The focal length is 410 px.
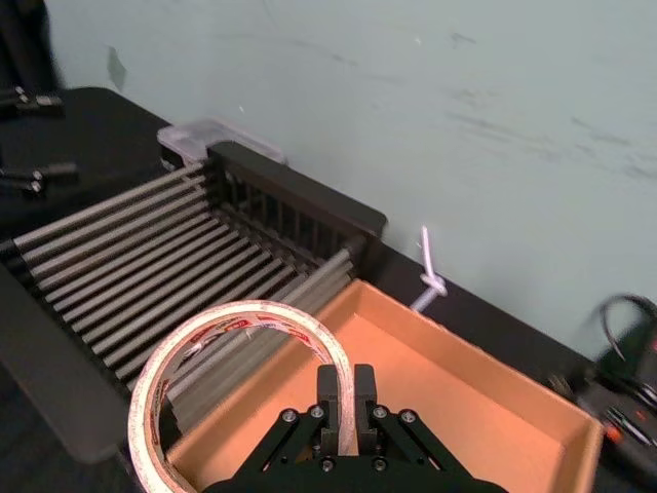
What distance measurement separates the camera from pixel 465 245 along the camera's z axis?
396 millimetres

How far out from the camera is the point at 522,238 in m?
0.354

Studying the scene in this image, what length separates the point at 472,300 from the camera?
39.9 centimetres

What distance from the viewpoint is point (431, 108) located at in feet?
1.159

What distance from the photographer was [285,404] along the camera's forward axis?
0.300 meters

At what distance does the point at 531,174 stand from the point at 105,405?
332mm

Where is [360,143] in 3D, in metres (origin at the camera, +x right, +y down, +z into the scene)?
(0.031, -0.114, 0.422)

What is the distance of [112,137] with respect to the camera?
0.614 m

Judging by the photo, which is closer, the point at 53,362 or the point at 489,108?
the point at 53,362

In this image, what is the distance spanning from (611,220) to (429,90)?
17.7 cm

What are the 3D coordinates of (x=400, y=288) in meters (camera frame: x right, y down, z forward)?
(0.070, 0.036, 0.405)

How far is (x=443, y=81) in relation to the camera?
336mm

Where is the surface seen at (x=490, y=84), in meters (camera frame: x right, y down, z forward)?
(0.124, -0.131, 0.313)

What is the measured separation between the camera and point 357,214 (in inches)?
13.51

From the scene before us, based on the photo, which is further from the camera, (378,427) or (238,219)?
(238,219)

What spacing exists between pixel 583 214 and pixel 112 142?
0.612 meters

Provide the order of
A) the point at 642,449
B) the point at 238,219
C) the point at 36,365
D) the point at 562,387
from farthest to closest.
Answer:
the point at 238,219, the point at 562,387, the point at 642,449, the point at 36,365

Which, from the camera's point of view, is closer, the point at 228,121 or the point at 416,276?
the point at 416,276

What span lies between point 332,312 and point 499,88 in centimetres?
21.8

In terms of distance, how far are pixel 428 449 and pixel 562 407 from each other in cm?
18.8

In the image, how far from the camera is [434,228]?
16.15 inches

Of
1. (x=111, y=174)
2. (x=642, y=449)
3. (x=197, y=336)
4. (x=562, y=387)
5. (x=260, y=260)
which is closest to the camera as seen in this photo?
(x=197, y=336)

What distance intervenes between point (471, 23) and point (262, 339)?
27.8 centimetres
